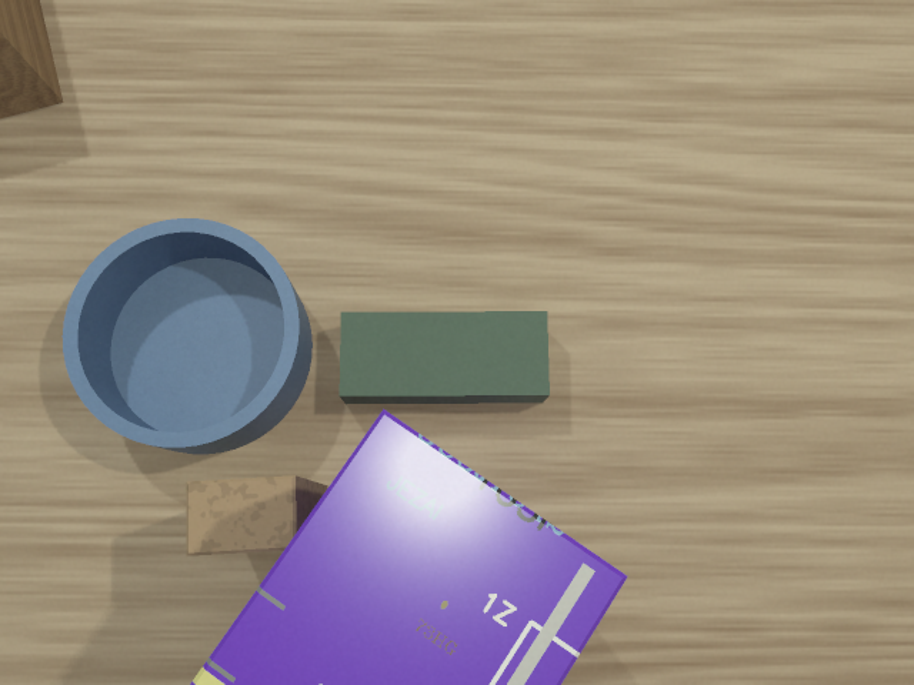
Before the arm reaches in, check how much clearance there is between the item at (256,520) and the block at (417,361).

2.8 centimeters

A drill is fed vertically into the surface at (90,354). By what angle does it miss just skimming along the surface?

0°

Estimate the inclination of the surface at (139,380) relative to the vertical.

90°

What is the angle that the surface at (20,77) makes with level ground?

90°

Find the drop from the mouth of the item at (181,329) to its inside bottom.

2.8 centimeters

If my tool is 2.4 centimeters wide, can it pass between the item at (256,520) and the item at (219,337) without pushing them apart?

no

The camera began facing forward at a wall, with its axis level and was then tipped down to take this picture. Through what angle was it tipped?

79°

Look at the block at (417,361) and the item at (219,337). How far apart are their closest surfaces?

1.2 centimeters

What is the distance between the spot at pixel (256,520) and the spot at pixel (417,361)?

8.1 centimeters

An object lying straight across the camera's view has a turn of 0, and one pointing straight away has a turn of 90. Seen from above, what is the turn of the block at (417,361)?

0°

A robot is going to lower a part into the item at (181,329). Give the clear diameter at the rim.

6.4 centimeters

